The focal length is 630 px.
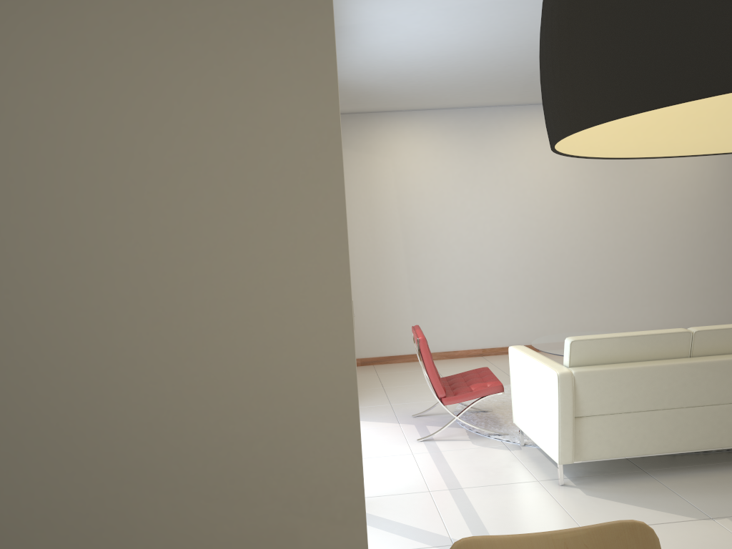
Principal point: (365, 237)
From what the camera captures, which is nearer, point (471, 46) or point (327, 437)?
point (327, 437)

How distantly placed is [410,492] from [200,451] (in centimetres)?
222

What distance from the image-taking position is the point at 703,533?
3.22 metres

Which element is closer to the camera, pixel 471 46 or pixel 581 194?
pixel 471 46

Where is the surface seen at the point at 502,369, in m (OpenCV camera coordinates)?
(1.57, 1.52, 7.28)

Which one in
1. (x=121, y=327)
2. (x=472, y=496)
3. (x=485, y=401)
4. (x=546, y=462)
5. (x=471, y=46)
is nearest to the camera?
(x=121, y=327)

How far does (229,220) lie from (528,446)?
11.3ft

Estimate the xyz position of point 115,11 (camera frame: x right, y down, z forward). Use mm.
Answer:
(-827, -746, 2089)

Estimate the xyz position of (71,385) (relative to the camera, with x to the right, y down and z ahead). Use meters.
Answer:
(-0.96, 0.49, 2.07)

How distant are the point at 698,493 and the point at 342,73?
14.6 ft

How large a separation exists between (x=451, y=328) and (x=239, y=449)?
243 inches

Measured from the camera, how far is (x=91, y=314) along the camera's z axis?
2.08 m

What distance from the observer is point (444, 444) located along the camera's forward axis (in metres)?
4.83

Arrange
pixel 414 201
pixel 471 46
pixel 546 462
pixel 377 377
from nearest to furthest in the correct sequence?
pixel 546 462 < pixel 471 46 < pixel 377 377 < pixel 414 201

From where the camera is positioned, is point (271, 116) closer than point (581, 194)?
Yes

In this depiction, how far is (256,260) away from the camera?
6.95 feet

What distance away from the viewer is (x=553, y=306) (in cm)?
817

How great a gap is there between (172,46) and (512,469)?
3.47 m

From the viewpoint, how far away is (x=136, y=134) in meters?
2.09

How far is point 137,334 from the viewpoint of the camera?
2089mm

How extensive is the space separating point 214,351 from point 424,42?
151 inches

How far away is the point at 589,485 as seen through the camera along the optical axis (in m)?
3.90

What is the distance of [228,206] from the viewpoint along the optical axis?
211 cm
